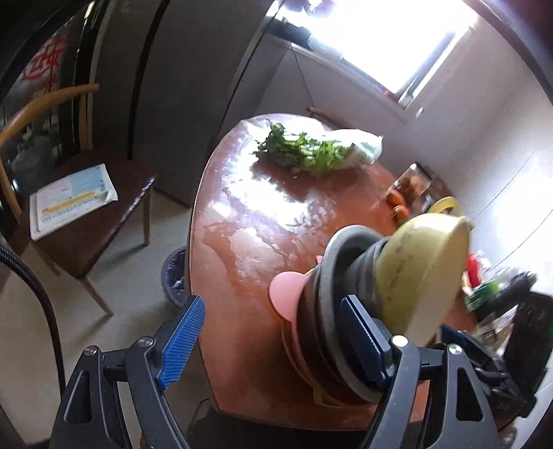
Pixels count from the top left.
Less than 1300 mm between the lens and the surface at (127,336)? Yes or no?
Yes

What's the z-distance of the surface at (310,391) from the camera, in mm?
148

Of the surface at (332,170) and the surface at (303,341), which lies nearer to the camera?
surface at (303,341)

From this vantage point, how far off is the surface at (155,206), in mm?
1038

Measure the straight-line distance from the surface at (310,391) to the surface at (332,170). Use mm.
413

Is the surface at (241,121) or is the surface at (123,319) the farther one from the camera?
surface at (123,319)

Compute the norm of the vector from the surface at (155,206) to the surface at (127,336). Use mm.
704

